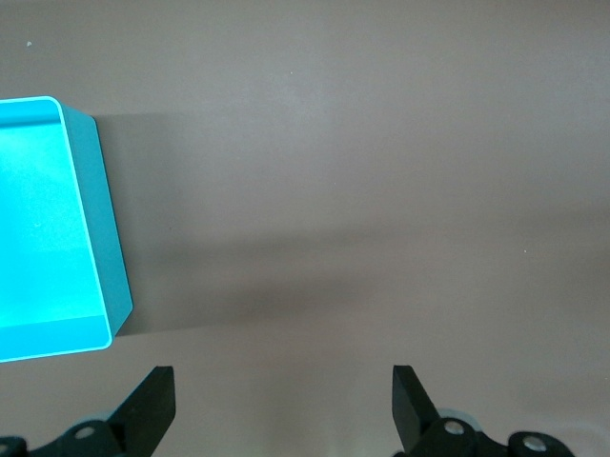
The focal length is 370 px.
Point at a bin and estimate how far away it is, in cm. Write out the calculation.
Position in the image: (91, 228)
Endpoints: (66, 106), (66, 353)
Apparent size = 353 - 106 = 247 px
Actual size ≈ 32.1 cm
Depth = focal length * actual size / apparent size = 370 * 32.1 / 247 = 48.1 cm
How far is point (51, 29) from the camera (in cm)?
49.4
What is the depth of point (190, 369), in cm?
61.3
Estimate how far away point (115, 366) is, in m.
0.60
